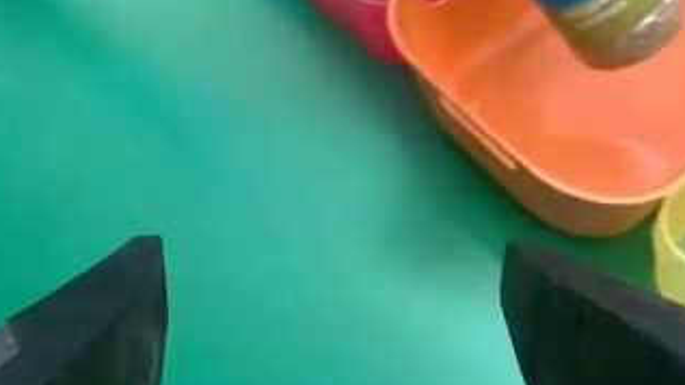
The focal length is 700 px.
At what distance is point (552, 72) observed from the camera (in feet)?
1.21

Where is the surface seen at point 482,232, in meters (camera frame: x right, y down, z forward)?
(0.066, 0.018, 0.343)

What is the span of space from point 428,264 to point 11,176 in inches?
10.18

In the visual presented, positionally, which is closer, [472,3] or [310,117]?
[472,3]

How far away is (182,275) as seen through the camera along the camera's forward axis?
36.4 cm

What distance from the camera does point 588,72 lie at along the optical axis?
1.193 ft

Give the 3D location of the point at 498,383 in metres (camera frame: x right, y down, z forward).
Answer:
(0.066, 0.082, 0.314)

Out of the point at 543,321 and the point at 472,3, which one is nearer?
the point at 543,321

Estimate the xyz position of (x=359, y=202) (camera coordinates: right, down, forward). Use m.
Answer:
(0.008, 0.004, 0.362)

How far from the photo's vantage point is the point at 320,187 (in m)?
0.37

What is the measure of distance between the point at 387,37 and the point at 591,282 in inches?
11.11

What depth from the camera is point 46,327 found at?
0.07 m

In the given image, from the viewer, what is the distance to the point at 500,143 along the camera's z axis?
0.921 ft

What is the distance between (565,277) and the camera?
9.3 centimetres

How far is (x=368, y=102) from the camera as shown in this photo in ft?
1.26

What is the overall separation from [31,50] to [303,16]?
192mm

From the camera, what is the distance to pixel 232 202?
14.79 inches

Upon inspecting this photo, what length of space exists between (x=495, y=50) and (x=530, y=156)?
6.5 cm

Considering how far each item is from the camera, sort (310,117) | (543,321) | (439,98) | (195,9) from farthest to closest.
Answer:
(195,9) > (310,117) > (439,98) > (543,321)

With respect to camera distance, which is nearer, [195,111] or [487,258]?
[487,258]

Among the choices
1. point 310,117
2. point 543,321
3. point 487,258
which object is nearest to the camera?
point 543,321

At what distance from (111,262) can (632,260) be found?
28.2 cm

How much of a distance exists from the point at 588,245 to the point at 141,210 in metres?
0.23
